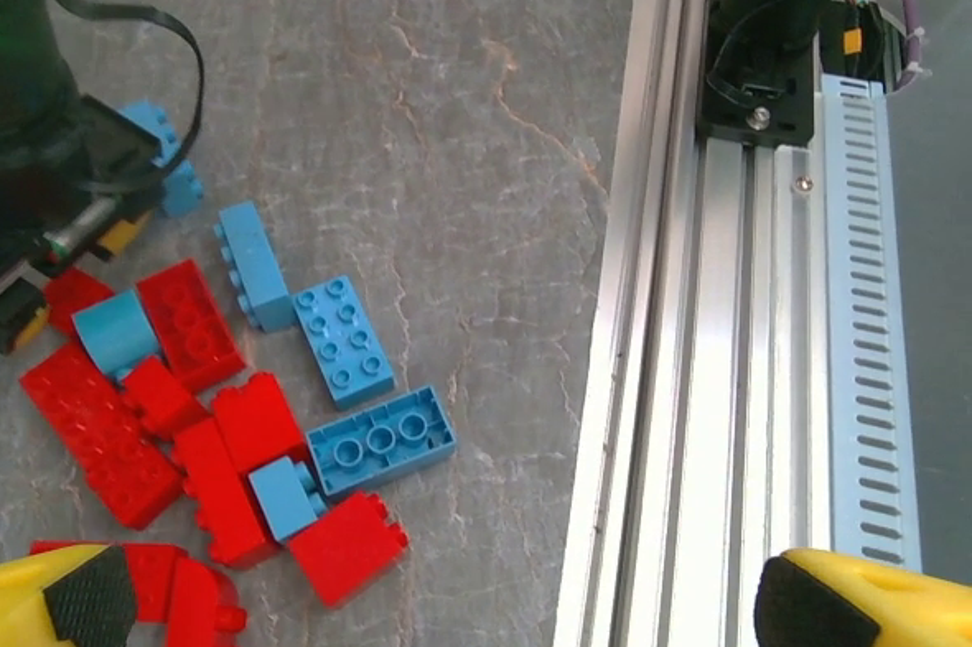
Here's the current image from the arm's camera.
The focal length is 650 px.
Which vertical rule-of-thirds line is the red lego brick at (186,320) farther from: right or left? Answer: Right.
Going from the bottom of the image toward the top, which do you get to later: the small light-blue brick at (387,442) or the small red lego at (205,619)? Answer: The small light-blue brick.
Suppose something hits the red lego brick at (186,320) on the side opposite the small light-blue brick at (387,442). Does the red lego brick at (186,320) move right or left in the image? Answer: Right.
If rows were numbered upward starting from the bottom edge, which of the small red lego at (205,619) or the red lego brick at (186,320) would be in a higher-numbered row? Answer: The red lego brick.
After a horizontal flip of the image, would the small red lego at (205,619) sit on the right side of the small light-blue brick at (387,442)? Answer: Yes.
